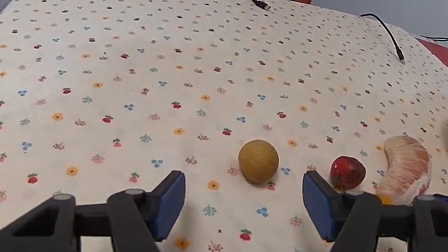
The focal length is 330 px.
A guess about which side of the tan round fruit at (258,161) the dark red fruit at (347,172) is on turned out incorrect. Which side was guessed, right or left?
Left.
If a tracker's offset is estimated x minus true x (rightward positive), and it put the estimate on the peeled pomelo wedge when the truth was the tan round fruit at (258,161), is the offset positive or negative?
Positive.
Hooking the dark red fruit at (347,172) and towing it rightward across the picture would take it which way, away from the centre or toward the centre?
Away from the centre.
